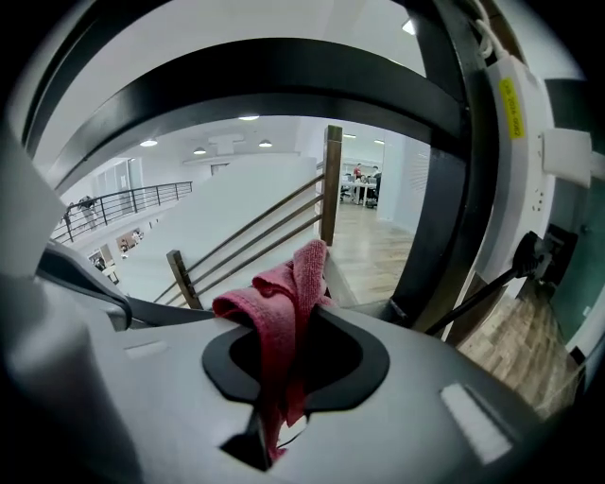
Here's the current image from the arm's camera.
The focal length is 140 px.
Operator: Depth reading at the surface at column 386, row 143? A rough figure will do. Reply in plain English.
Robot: Maybe 6 feet.
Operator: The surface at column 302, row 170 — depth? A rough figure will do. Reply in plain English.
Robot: Depth: 4 feet.
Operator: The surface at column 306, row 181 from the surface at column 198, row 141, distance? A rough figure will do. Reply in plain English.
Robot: Roughly 19 feet.
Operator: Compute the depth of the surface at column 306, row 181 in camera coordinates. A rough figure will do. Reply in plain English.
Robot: 4 feet.
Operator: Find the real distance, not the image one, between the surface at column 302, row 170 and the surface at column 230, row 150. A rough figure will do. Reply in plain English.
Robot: 16 feet or so.
